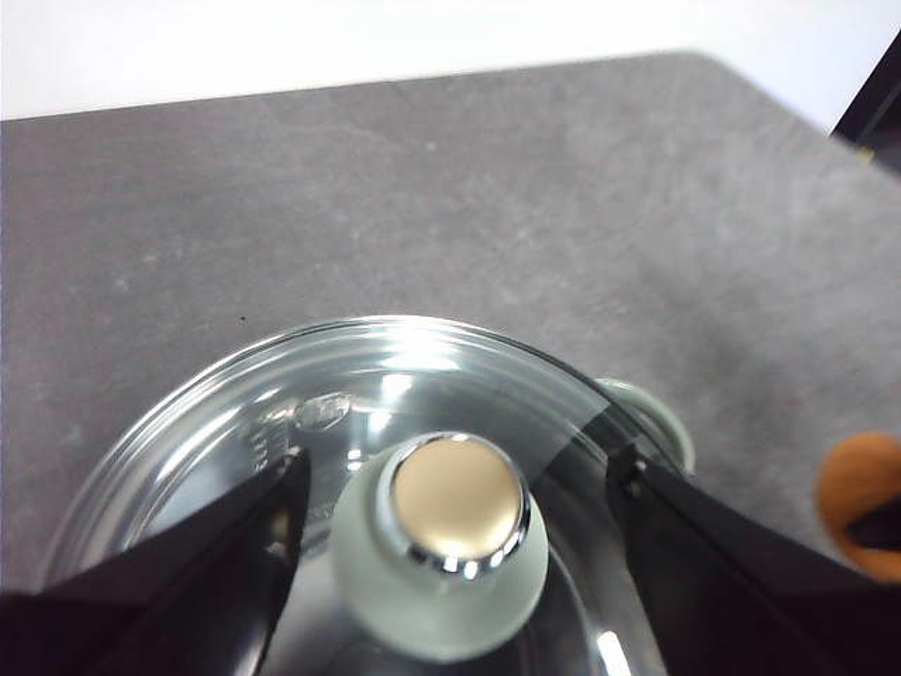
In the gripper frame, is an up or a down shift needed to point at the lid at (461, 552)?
Down.

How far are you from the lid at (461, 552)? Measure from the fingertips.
55 mm.

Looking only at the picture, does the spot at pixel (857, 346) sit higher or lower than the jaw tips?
Higher.

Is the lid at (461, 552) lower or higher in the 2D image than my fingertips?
Lower.

